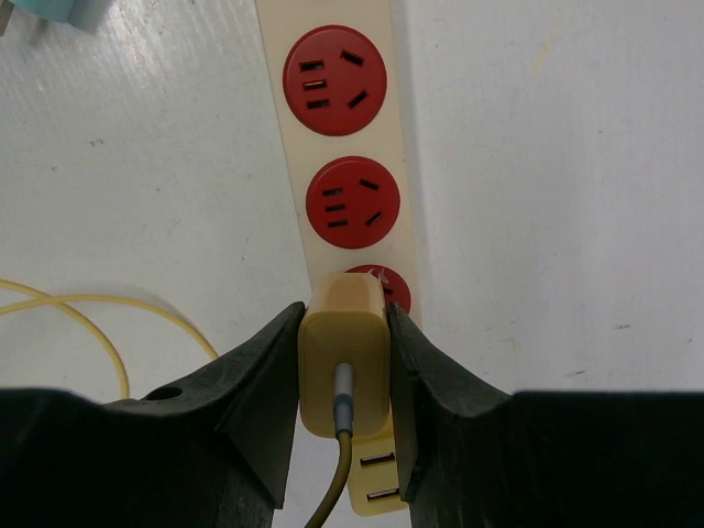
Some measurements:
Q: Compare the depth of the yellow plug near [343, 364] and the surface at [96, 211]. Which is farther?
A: the surface at [96, 211]
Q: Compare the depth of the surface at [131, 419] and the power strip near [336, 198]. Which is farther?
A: the power strip near [336, 198]
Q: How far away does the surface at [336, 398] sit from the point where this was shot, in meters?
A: around 0.117 meters
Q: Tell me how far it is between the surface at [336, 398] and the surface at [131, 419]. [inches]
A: around 3.1 inches
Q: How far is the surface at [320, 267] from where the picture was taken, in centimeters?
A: around 17.7 centimeters
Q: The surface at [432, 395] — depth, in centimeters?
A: around 7.3 centimeters
